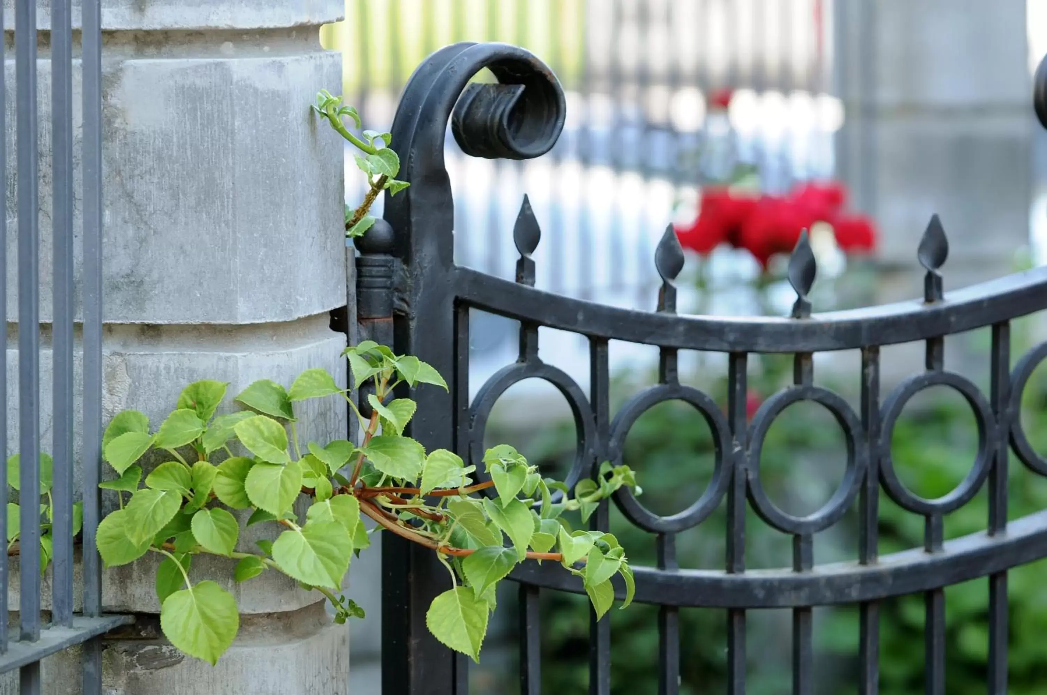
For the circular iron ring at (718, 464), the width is 0.11 m.
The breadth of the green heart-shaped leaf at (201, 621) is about 0.06 m.
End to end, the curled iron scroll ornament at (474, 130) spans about 0.20 m.
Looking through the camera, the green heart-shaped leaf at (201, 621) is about 1.55 m away.
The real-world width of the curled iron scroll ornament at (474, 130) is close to 0.12 m.
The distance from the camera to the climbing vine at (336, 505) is 1.58 m.
